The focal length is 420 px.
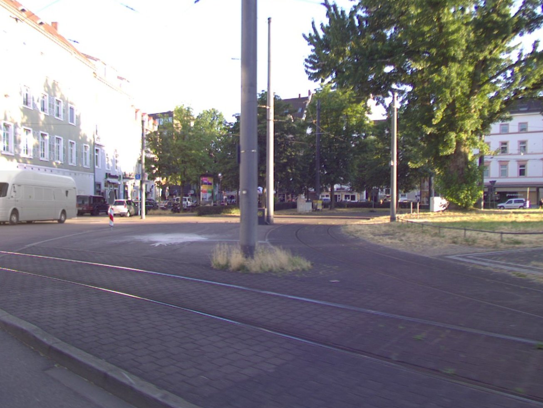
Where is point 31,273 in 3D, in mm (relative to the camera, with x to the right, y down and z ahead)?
(-5350, 1499, 9126)

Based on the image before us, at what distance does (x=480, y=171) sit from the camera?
27.9 metres

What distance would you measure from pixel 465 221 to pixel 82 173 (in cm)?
4086

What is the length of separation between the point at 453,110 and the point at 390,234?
46.1ft

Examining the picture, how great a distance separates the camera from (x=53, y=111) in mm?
41321

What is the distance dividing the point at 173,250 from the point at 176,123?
34.1 meters

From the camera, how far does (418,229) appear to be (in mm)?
19296

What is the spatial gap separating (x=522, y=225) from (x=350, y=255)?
1285cm

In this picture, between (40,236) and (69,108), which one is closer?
(40,236)

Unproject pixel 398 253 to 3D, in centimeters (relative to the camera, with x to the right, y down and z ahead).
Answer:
(373, 141, 1236)

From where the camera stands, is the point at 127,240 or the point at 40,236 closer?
the point at 127,240

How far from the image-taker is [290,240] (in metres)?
16.6

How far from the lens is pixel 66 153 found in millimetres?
43836

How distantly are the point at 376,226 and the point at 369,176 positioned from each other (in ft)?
87.8

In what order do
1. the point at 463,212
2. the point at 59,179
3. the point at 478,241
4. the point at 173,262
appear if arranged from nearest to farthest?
the point at 173,262, the point at 478,241, the point at 463,212, the point at 59,179

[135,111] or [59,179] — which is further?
[135,111]

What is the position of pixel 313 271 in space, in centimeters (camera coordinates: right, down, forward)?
(94, 149, 948)

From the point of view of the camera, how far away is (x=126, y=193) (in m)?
60.2

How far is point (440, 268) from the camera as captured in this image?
9825 millimetres

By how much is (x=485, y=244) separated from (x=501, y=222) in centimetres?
1162

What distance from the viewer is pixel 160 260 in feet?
35.5

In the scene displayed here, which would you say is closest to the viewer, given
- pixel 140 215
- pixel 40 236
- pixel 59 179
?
pixel 40 236

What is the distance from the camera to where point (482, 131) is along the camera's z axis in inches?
1139
